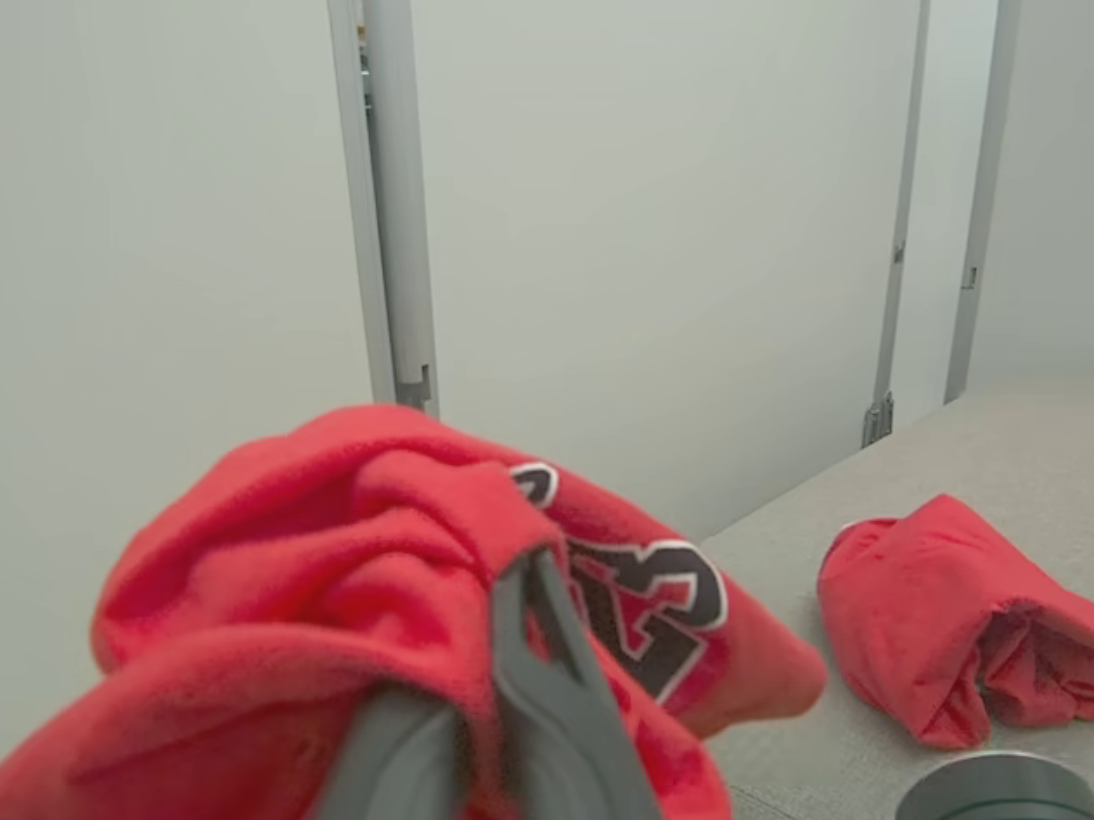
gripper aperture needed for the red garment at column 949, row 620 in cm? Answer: The estimated width of the red garment at column 949, row 620 is 11.5 centimetres.
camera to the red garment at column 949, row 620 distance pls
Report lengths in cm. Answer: Looking through the camera, the red garment at column 949, row 620 is about 45.6 centimetres away.
